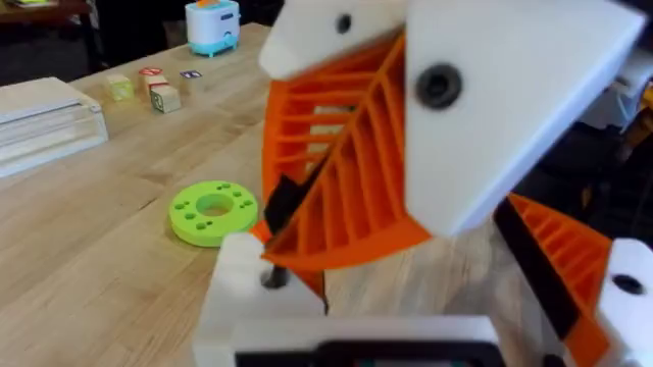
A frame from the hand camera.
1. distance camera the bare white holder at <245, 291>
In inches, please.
That's 4.4 inches.
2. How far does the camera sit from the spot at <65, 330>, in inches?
Maybe 11.1 inches.
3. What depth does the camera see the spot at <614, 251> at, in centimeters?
The spot at <614, 251> sits about 17.8 centimeters away.
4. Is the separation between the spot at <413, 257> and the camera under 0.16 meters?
no
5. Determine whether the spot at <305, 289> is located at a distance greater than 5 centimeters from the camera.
yes
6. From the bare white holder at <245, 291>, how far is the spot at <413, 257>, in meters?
Roughly 0.311 meters in a straight line.
